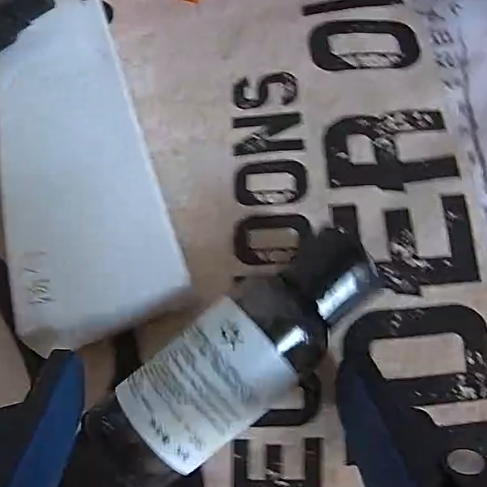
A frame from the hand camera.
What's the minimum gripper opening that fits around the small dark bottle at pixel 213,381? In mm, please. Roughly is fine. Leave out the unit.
24
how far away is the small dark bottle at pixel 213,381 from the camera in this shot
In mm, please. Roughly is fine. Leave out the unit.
100
